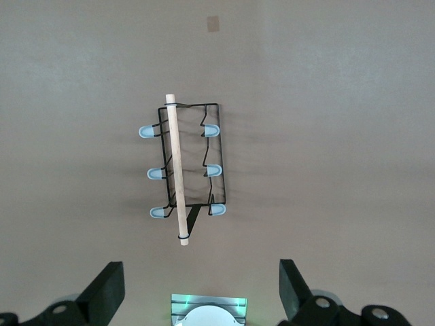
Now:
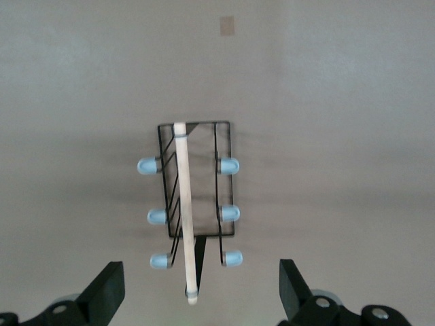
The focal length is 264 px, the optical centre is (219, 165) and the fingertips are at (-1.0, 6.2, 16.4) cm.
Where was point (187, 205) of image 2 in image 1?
[178, 160]
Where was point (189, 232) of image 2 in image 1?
[179, 183]
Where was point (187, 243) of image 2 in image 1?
[178, 192]
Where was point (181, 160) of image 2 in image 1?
[172, 123]
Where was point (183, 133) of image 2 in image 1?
[172, 101]
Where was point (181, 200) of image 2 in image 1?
[173, 156]
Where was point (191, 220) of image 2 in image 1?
[181, 174]
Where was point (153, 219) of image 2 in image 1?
[152, 175]
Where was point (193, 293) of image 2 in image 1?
[185, 237]
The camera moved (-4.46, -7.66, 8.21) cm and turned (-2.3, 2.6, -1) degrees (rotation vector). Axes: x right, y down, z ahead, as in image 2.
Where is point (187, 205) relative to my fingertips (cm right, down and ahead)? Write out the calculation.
Same point in image 1: (178, 160)
Lens distortion: small
With the camera's turn undone = (178, 160) rotated by (2.3, -2.6, 1) degrees = (166, 148)
Shift in y = 148 − 205 = -57 px
Pixels from centre = 148 − 165 = -17 px
Depth = (focal length × move down − pixels from centre × move ahead) / shift = (264 × (-7.66) − (-17) × 8.21) / (-57) = (-2022.24 − (-139.57)) / (-57) = -1882.67 / (-57) = 33.0 cm
Right of the camera = (x − centre x) × depth / focal length = (187 − 219) × 33.0 / 264 = -4.0 cm
Down from the camera = (y − centre y) × depth / focal length = (205 − 165) × 33.0 / 264 = 5.0 cm
Offset = (right, down, depth) − fingertips = (-4.0, 5.0, 33.0) − (-1.0, 6.2, 16.4) = (-3.0, -1.2, 16.6) cm
Between the fingers? no
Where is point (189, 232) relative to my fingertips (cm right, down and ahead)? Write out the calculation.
Same point in image 1: (179, 183)
Lens distortion: small
With the camera's turn undone = (179, 183) rotated by (2.3, -2.6, 1) degrees = (167, 172)
Shift in y = 172 − 232 = -60 px
Pixels from centre = 172 − 165 = 7 px
Depth = (focal length × move down − pixels from centre × move ahead) / shift = (264 × (-7.66) − 7 × 8.21) / (-60) = (-2022.24 − 57.47) / (-60) = -2079.71 / (-60) = 34.7 cm
Right of the camera = (x − centre x) × depth / focal length = (189 − 219) × 34.7 / 264 = -3.9 cm
Down from the camera = (y − centre y) × depth / focal length = (232 − 165) × 34.7 / 264 = 8.8 cm
Offset = (right, down, depth) − fingertips = (-3.9, 8.8, 34.7) − (-1.0, 6.2, 16.4) = (-2.9, 2.6, 18.3) cm
Between the fingers? no
